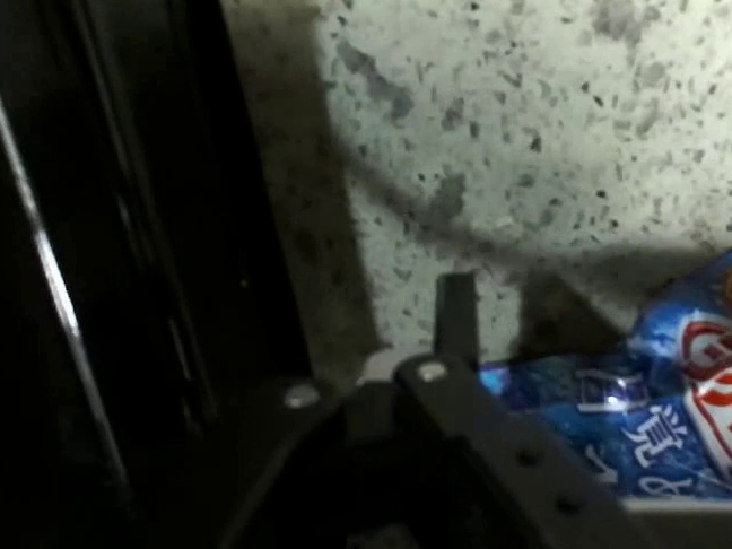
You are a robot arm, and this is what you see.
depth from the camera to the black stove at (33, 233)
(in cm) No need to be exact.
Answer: 15 centimetres
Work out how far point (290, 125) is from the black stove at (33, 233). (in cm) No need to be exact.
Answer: 7 centimetres
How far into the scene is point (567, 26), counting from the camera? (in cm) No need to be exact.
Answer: 18 centimetres
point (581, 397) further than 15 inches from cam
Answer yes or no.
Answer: no
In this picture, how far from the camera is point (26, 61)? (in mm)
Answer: 139 millimetres
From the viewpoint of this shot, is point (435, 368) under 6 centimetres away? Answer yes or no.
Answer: no
